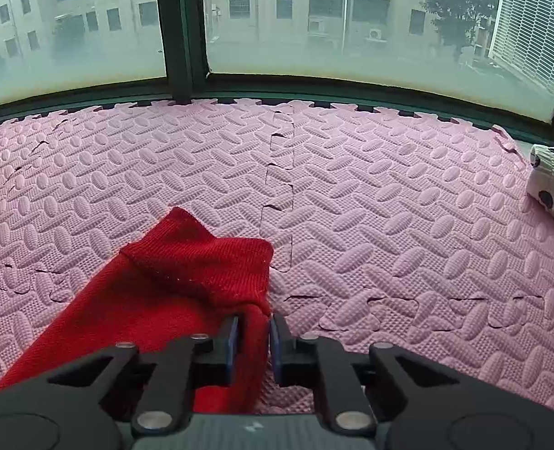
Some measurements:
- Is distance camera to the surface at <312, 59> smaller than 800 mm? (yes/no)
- Yes.
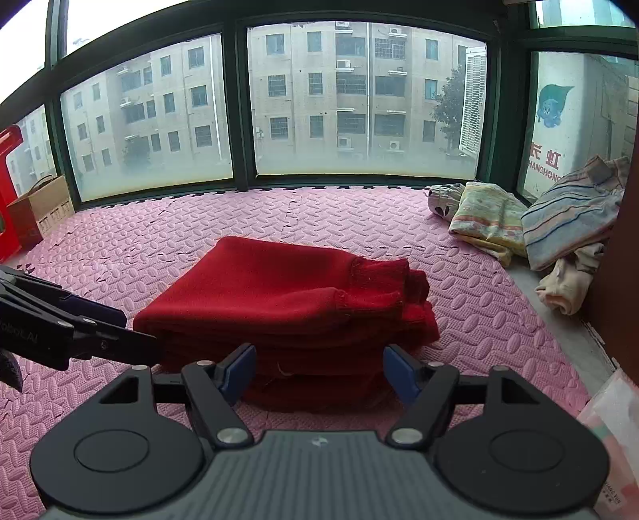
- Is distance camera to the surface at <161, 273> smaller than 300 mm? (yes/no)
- No.
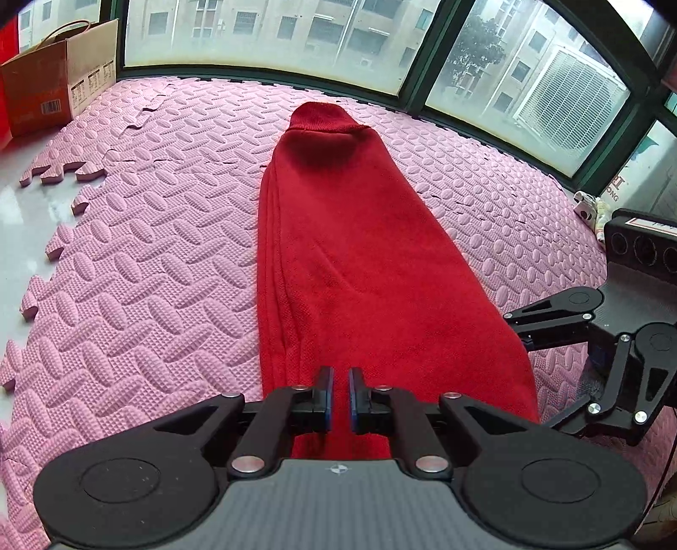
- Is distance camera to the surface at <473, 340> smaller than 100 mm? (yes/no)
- No.
